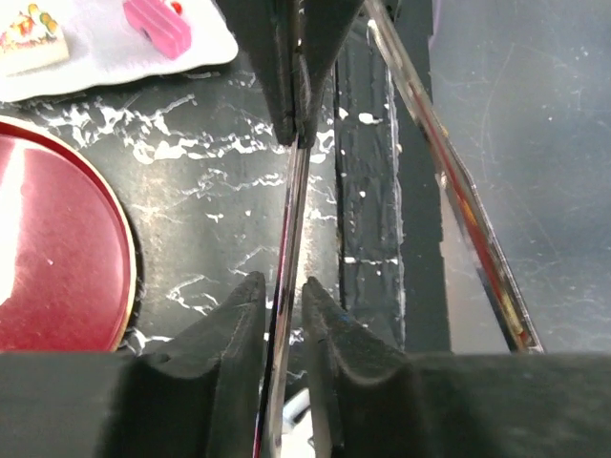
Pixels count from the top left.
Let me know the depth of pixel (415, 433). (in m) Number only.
0.030
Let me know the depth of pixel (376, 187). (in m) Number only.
0.476
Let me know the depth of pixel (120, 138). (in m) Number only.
0.420
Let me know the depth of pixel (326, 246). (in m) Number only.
0.451
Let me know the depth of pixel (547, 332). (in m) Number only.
0.498
